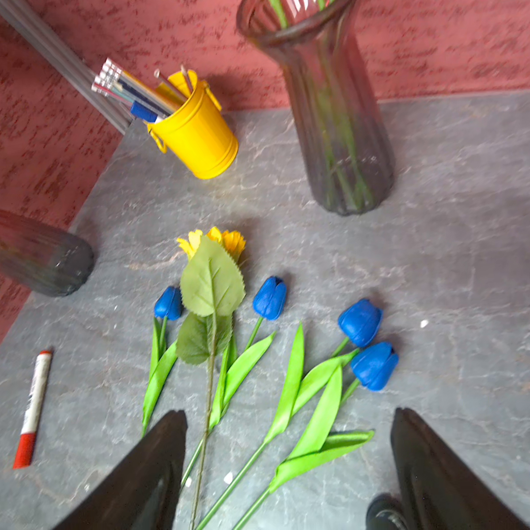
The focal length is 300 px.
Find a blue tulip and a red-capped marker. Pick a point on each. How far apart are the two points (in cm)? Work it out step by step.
Blue tulip: pixel (374, 365), depth: about 26.0 cm
Red-capped marker: pixel (44, 359), depth: about 44.9 cm
Gap in the image plane: about 44.5 cm
Depth gap = 44.9 - 26.0 = 18.9 cm
Total distance = sqrt(gap in the image plane^2 + depth gap^2) = sqrt(44.5^2 + 18.9^2) = 48.3 cm
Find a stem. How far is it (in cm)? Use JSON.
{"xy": [265, 444], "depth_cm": 28.9}
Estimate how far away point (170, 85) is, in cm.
43.8
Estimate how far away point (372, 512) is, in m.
0.240
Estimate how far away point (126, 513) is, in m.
0.064
